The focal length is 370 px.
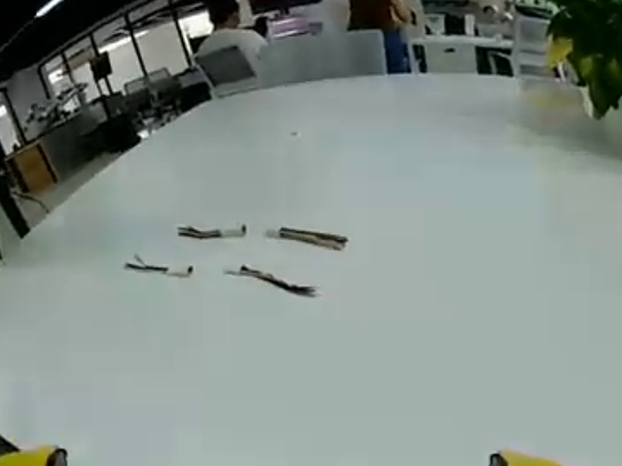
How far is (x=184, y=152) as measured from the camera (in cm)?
70.1

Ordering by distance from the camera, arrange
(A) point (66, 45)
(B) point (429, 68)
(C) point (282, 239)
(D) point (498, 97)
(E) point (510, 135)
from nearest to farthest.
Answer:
(C) point (282, 239) < (E) point (510, 135) < (D) point (498, 97) < (B) point (429, 68) < (A) point (66, 45)

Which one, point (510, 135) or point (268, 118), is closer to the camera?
point (510, 135)

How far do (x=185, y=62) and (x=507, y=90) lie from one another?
5439 mm

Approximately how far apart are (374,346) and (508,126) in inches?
20.50

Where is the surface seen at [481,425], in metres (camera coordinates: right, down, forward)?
(0.097, 0.099, 0.163)

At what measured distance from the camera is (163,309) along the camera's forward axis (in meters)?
0.290

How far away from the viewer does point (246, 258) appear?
1.093ft

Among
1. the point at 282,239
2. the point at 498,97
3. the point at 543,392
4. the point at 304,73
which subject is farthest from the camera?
the point at 304,73

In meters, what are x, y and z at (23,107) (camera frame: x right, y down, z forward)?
(-4.501, -2.323, 4.322)

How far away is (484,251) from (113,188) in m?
0.627

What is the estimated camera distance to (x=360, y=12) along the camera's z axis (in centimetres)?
230.3

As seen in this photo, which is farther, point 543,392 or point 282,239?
point 282,239

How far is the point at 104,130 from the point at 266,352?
517.2 centimetres

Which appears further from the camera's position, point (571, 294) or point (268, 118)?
point (268, 118)

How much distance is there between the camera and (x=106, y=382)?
227mm

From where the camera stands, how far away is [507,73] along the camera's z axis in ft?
8.231

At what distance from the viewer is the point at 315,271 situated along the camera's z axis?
29.9cm

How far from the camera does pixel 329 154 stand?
519 mm

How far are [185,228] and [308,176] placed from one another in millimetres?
166

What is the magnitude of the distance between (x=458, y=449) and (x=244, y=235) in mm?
279

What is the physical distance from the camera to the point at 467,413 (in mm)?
172

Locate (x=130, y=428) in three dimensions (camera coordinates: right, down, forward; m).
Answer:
(-0.117, 0.126, 0.191)
